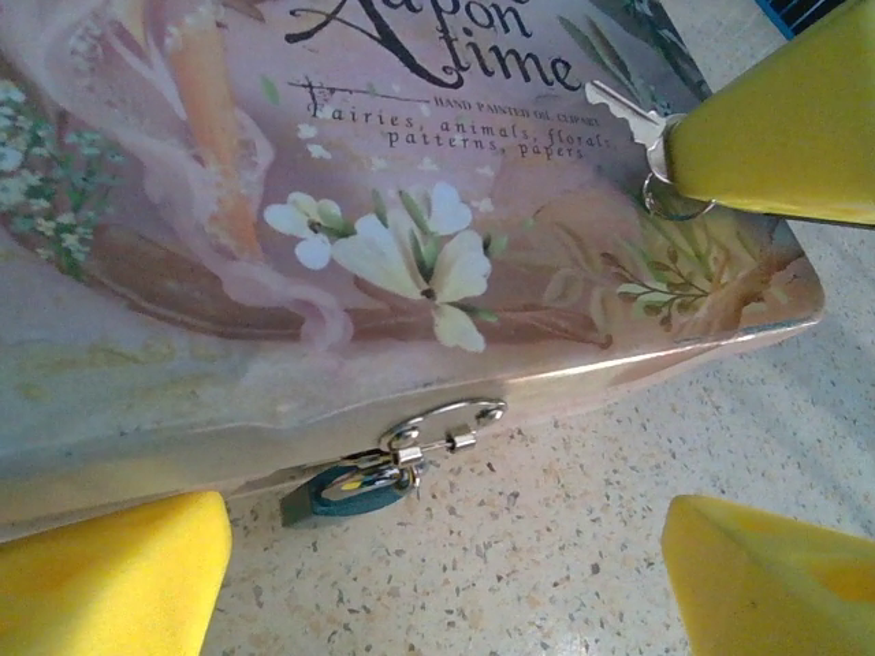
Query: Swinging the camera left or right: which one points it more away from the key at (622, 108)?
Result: left
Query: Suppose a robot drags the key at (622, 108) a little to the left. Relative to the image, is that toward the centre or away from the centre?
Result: toward the centre
